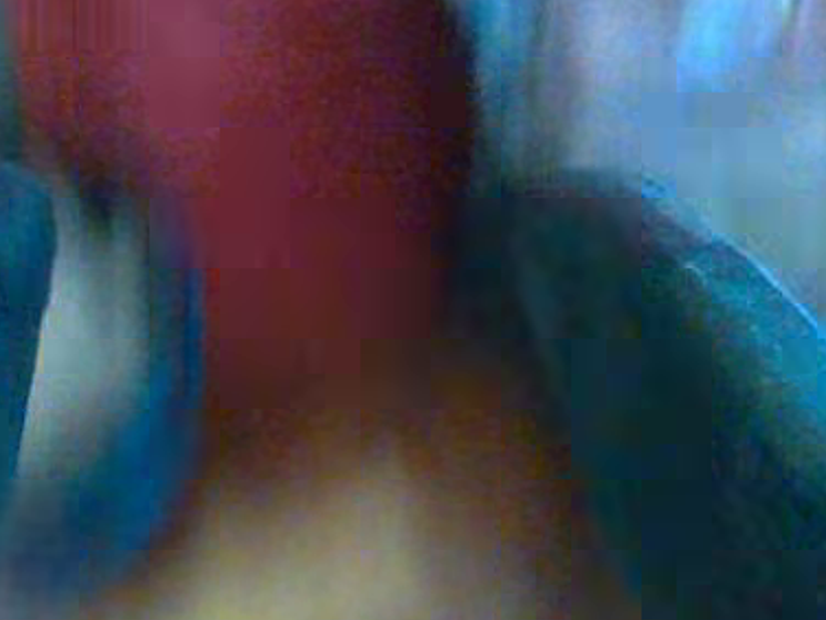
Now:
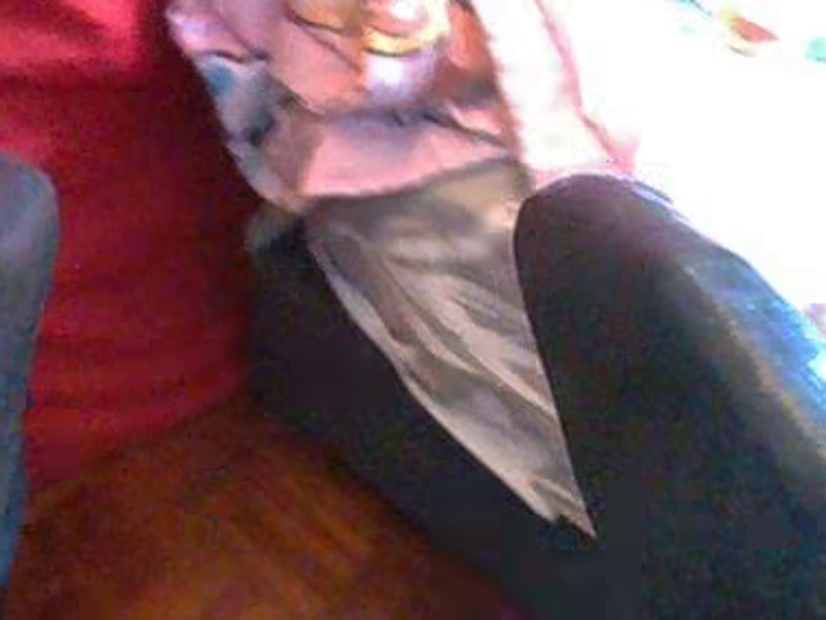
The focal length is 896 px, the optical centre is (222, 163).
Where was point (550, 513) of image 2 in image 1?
hidden
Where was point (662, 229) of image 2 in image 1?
on the gripper
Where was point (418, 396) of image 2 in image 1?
hidden
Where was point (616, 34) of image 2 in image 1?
out of view
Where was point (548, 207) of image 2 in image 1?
on the gripper
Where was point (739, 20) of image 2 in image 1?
out of view
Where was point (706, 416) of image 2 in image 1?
on the gripper
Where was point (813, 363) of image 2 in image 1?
on the gripper
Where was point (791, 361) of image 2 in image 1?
on the gripper
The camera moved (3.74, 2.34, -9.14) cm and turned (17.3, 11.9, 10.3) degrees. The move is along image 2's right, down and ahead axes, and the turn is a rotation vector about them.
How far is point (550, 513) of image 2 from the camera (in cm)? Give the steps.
Same point in image 1: hidden, so can't triangulate
Depth: about 67.6 cm
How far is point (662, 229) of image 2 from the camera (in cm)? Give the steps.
Same point in image 1: it moves with the camera, so can't triangulate
Depth: about 8.0 cm
